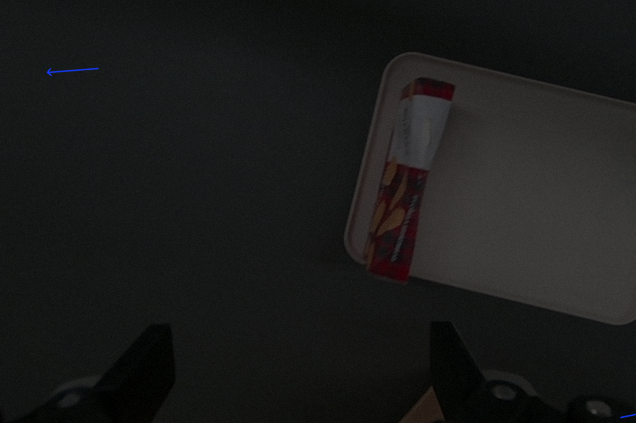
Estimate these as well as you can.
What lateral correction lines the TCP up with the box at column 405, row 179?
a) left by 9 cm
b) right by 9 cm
b) right by 9 cm
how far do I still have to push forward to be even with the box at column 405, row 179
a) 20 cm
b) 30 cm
b) 30 cm
